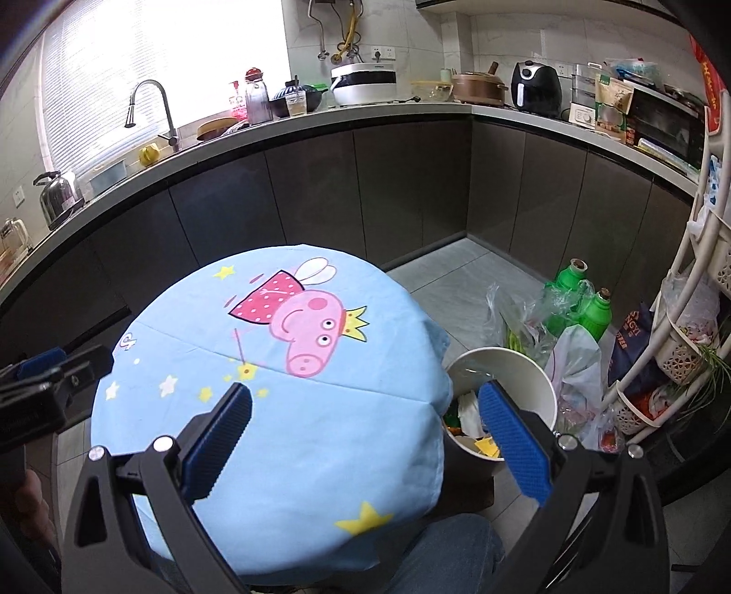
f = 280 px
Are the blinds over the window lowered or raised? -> The blinds are lowered over the window.
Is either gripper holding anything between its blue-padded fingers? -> No, nothing.
Relative to the camera, is point x=309, y=453 nearer than the white trash bucket at x=543, y=384? -> Yes
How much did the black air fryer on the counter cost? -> Can't tell from the photo.
